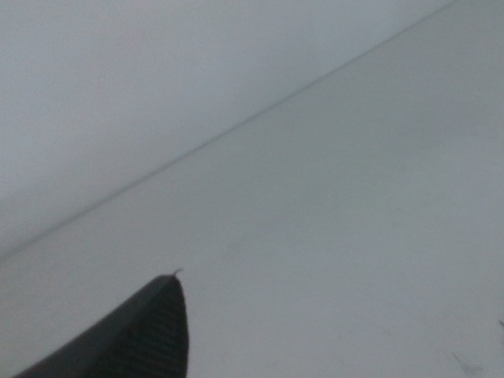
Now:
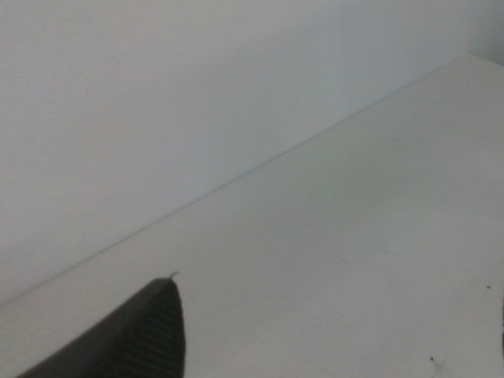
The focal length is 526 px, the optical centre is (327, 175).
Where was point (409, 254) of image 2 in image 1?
[468, 203]
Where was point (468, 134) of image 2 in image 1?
out of view
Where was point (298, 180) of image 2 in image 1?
[338, 113]
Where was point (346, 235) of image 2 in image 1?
[396, 178]
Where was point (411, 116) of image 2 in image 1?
[462, 40]
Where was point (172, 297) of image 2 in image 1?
on the gripper
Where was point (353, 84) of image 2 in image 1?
[400, 1]
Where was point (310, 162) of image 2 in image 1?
[350, 91]
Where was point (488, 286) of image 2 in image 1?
out of view
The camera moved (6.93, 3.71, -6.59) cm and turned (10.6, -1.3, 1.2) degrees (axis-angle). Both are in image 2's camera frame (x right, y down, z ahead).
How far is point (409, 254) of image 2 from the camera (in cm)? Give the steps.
Match in image 1: (468, 203)
Lens distortion: small
With the camera's turn undone = (468, 203) rotated by (-10.6, 1.3, -1.2) degrees = (487, 300)
Shift in x = 487 - 409 = 78 px
Pixels from centre = 487 - 327 = 160 px
Depth = (focal length · move right - pixels from centre · move ahead) / shift = (526 · 6.93 - 160 · (-6.59)) / 78 = (3645.18 - (-1054.4)) / 78 = 4699.58 / 78 = 60.3 cm
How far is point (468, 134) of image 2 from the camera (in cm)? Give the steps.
Match in image 1: out of view, so can't triangulate
Estimated depth ≈ 75.0 cm
